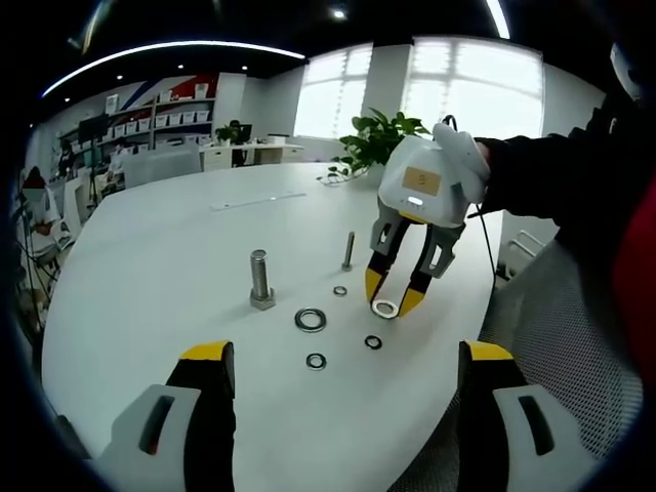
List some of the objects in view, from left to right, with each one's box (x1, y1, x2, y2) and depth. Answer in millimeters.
- white storage bin: [182, 111, 196, 124], 3413 mm
- white storage bin: [195, 83, 209, 99], 3237 mm
- white storage bin: [196, 111, 209, 122], 3647 mm
- white desk: [199, 144, 304, 171], 2359 mm
- green potted plant: [215, 125, 239, 147], 2721 mm
- large metal bolt: [250, 249, 275, 311], 235 mm
- green potted plant: [327, 108, 429, 179], 813 mm

